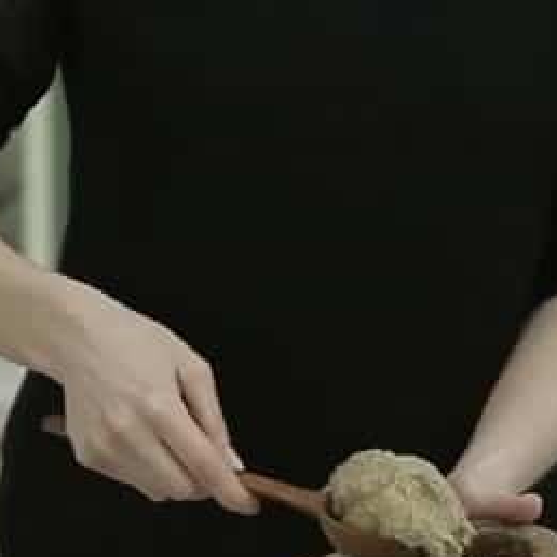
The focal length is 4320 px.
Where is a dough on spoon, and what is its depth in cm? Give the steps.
Position in the image: (400, 501)
Opposite edges: (333, 471), (476, 534)
Apparent span = √((476 - 333)² + (534 - 471)²) = 156 px
Real span ≈ 8.7 cm
Depth = focal length · real span / apparent span = 4320 · 8.7 / 156 = 240.9 cm
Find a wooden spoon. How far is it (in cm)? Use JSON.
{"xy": [307, 506], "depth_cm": 244.7}
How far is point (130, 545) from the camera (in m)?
2.851
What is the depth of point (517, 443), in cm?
268.7
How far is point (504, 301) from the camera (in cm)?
286.2
